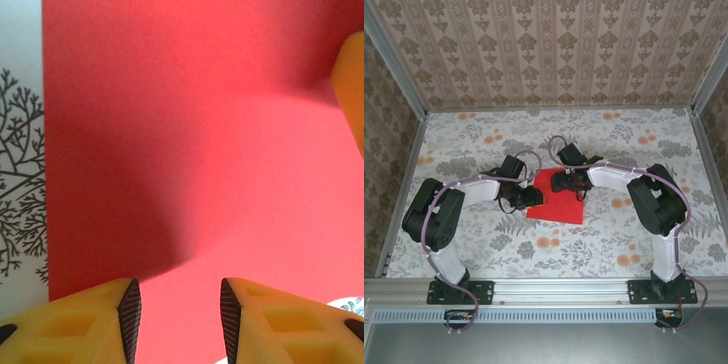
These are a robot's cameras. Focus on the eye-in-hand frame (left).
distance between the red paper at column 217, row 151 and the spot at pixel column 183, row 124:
1.7 centimeters
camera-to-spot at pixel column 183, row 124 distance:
8.7 centimeters
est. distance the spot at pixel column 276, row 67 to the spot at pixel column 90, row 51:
6.0 centimeters
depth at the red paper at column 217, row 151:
9.7 centimeters
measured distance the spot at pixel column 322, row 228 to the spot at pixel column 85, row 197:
12.0 centimeters
